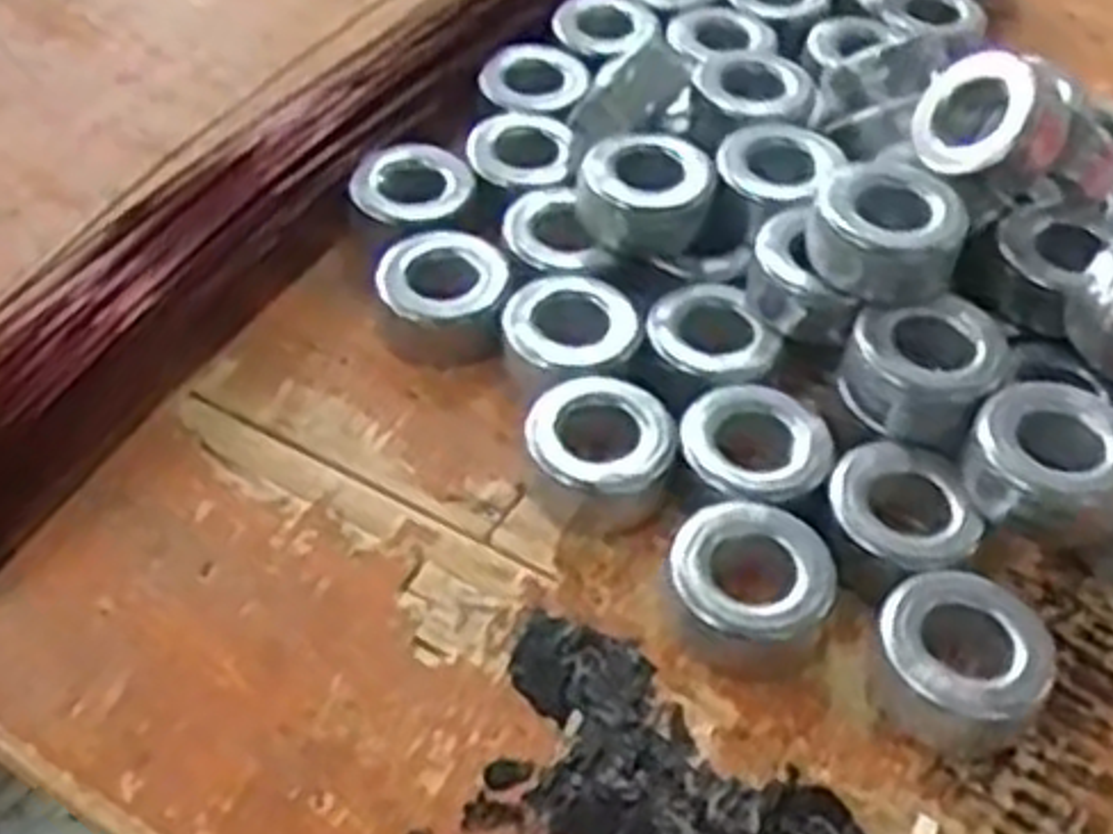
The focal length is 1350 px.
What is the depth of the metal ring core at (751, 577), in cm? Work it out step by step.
Endpoints: (664, 587), (838, 587)
True size ≈ 6.7 cm
Apparent size = 838 − 664 = 174 px
Depth = focal length × true size / apparent size = 1350 × 6.7 / 174 = 52.0 cm
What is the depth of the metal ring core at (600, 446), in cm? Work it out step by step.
Endpoints: (600, 376), (600, 533)
True size ≈ 6.5 cm
Apparent size = 533 − 376 = 157 px
Depth = focal length × true size / apparent size = 1350 × 6.5 / 157 = 55.9 cm
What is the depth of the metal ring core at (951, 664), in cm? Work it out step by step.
Endpoints: (962, 571), (962, 759)
True size ≈ 6.9 cm
Apparent size = 759 − 571 = 188 px
Depth = focal length × true size / apparent size = 1350 × 6.9 / 188 = 49.5 cm
